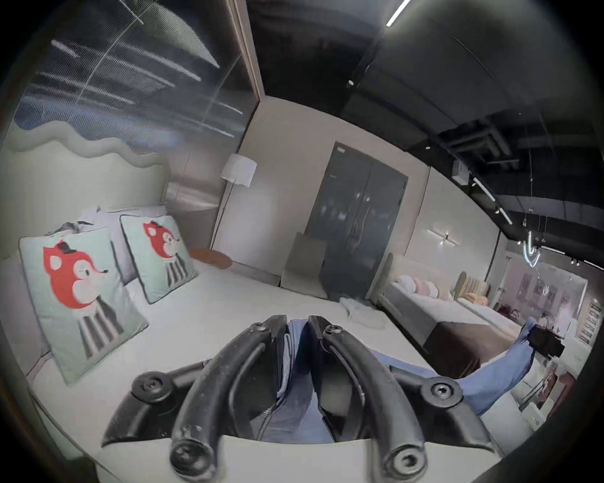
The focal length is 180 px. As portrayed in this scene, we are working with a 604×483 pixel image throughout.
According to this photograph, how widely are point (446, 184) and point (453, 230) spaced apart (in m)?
0.98

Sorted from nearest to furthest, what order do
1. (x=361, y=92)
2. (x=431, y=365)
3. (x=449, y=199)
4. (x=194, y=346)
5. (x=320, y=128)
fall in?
(x=194, y=346)
(x=431, y=365)
(x=361, y=92)
(x=320, y=128)
(x=449, y=199)

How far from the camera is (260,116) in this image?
2426mm

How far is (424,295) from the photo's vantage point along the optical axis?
97.35 inches

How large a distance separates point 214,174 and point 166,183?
3.390ft

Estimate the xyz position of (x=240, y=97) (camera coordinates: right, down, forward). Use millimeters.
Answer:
(-779, -1838, 1751)

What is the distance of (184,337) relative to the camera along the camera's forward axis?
1.709 ft

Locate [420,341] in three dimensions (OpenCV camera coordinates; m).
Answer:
(1.393, 1.173, 1.629)

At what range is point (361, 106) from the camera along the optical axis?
2041 millimetres

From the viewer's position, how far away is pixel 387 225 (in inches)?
114.12

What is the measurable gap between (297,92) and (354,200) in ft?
6.90

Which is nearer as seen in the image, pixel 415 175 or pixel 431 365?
pixel 431 365

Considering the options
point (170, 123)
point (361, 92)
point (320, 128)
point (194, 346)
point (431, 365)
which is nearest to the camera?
point (194, 346)

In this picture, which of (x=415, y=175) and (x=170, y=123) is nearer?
(x=170, y=123)

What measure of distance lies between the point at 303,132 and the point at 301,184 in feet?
2.78

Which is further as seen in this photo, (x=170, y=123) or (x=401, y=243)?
(x=401, y=243)

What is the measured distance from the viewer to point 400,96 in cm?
148.0

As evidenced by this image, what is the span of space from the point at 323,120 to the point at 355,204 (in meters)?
1.49

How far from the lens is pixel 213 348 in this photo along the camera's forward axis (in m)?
0.54

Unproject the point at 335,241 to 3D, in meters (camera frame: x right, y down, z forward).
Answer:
(0.544, 0.007, 2.887)

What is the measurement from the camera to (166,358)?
39.4 cm

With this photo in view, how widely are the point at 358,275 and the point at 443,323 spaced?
1689 mm

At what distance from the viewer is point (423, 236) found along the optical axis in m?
2.97
